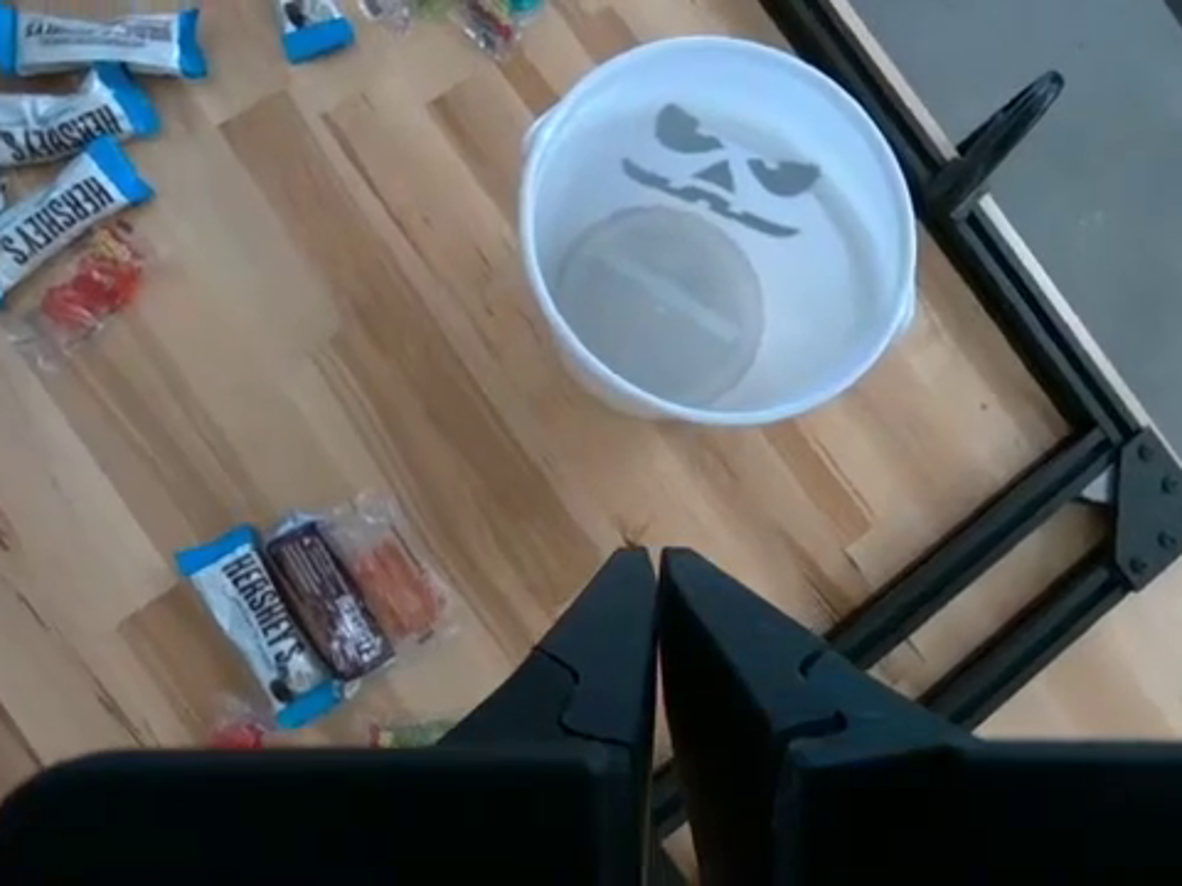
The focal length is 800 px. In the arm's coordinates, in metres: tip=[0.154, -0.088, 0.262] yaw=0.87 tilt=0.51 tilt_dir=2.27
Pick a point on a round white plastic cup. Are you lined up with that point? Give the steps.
Round white plastic cup: at (767, 109)
Going straight down, the gripper lands at: (559, 563)
Error right in the image ≈ 0.077 m
Error up in the image ≈ 0.184 m
Image right, in the arm's axes = (cos(yaw), sin(yaw)) = (cos(0.87), sin(0.87)) = (0.645, 0.764)
Image up, in the arm's axes = (-sin(yaw), cos(yaw)) = (-0.764, 0.645)
Move = error right * image right + error up * image up = 0.077 * (0.645, 0.764) + 0.184 * (-0.764, 0.645) = (-0.091, 0.178) m
Target = tip + move = (0.154, -0.088) + (-0.091, 0.178) = (0.063, 0.090) m
Distance to move = sqrt((-0.091)^2 + 0.178^2) = 0.200 m
Lined up (within 0.02 m)? 0.200 >= 0.02, so no
